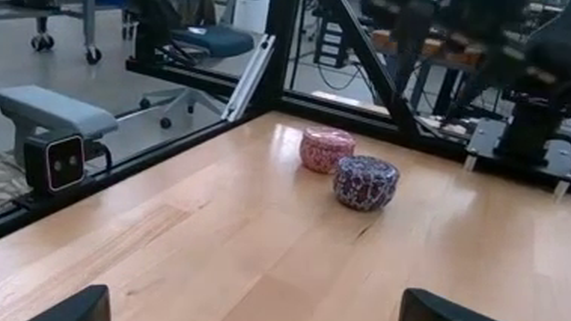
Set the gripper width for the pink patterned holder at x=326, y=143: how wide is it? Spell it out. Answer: Six centimetres
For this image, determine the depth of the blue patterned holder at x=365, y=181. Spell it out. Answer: Forty-seven centimetres
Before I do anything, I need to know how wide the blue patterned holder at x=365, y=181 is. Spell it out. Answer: Six centimetres
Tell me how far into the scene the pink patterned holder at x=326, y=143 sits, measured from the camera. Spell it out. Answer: Fifty-five centimetres
